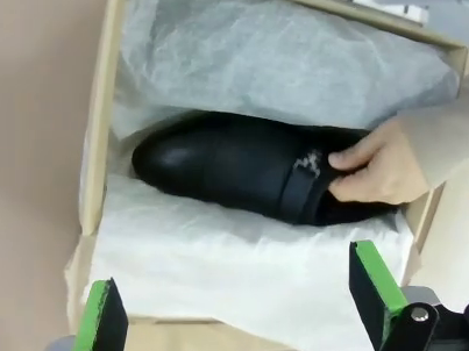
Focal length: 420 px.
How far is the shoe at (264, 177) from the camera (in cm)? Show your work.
Actual span ≈ 8.0 cm
Endpoints: (260, 212), (272, 121)
Span in pixels = √((272 − 260)² + (212 − 121)²) = 92 px
Depth = focal length × actual span / span in pixels = 420 × 8.0 / 92 = 36.5 cm
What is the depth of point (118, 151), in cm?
38.5
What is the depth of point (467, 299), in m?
0.47
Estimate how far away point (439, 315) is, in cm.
8.5
